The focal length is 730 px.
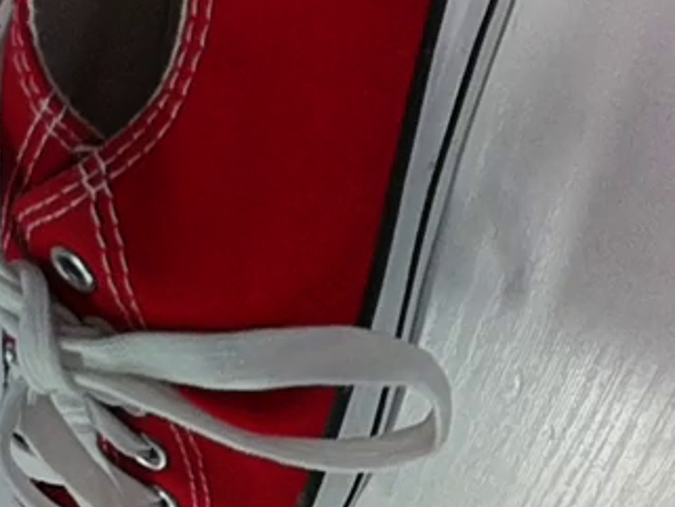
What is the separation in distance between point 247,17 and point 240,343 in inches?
1.94

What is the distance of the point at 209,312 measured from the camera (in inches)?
4.41

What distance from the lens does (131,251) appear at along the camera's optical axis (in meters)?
0.11

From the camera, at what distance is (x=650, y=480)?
0.425ft

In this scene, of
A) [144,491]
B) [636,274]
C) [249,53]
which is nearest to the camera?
[249,53]

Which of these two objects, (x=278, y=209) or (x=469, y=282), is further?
(x=469, y=282)

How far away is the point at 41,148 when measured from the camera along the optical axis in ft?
0.35

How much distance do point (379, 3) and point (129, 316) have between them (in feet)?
0.20

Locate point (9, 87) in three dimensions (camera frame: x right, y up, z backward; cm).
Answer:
(-5.2, 2.7, -10.6)

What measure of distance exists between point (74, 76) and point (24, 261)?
0.108 feet

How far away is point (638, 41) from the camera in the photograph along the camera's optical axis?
0.370 ft

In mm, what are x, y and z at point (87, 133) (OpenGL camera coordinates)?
(-39, 19, -109)

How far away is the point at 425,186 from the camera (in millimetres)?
124

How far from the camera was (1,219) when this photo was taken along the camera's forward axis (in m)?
0.12

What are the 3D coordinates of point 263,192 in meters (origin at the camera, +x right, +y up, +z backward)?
(-0.011, 0.009, -0.106)

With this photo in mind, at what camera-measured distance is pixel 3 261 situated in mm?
115

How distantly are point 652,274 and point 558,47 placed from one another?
0.04m

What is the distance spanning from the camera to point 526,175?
0.13 m

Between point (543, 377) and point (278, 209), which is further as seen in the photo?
point (543, 377)

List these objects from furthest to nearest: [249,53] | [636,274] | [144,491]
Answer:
[144,491], [636,274], [249,53]

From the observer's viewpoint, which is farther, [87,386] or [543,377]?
[543,377]

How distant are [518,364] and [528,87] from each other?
0.05 meters
